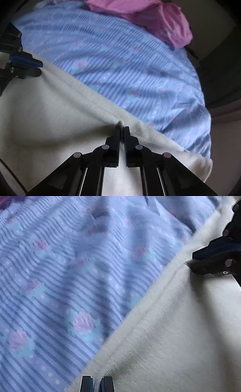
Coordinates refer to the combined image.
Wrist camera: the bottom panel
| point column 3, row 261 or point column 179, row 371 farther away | Point column 3, row 261 |
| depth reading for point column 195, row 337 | 151 mm |
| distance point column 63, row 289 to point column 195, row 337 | 132 mm |
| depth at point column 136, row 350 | 143 mm |
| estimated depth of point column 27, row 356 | 160 mm |
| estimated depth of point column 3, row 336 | 172 mm |
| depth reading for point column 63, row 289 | 201 mm |
